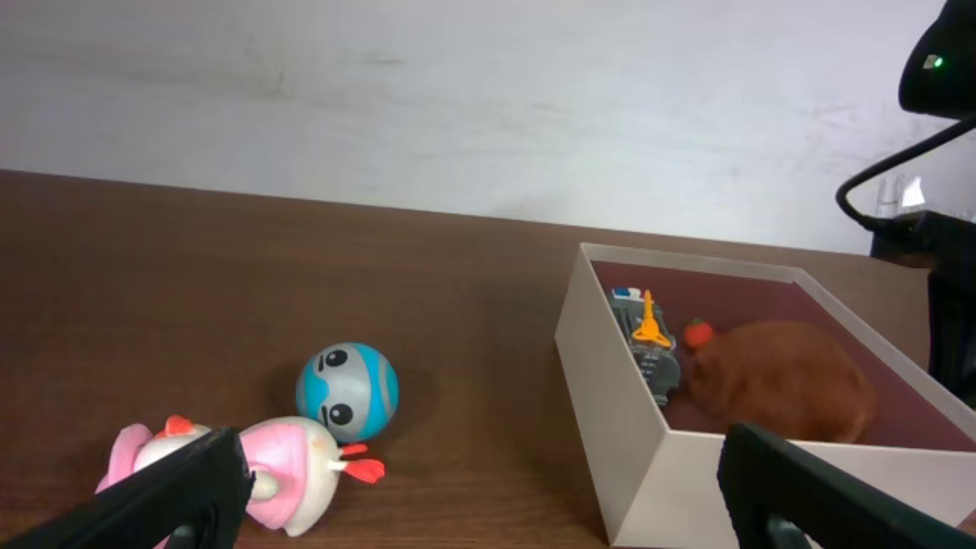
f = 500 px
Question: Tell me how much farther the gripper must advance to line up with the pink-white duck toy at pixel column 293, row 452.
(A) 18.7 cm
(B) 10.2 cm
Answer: (B)

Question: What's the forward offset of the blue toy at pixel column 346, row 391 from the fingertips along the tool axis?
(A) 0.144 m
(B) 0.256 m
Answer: (A)

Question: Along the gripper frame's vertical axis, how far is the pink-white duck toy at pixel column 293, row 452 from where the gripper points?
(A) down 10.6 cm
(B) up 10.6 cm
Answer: (A)

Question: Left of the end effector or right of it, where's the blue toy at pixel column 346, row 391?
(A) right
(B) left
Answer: (B)

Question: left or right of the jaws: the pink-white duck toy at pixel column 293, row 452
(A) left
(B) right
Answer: (A)

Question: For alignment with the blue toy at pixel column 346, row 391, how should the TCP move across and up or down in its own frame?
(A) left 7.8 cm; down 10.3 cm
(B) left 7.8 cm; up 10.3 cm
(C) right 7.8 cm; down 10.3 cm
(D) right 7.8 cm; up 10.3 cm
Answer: (A)

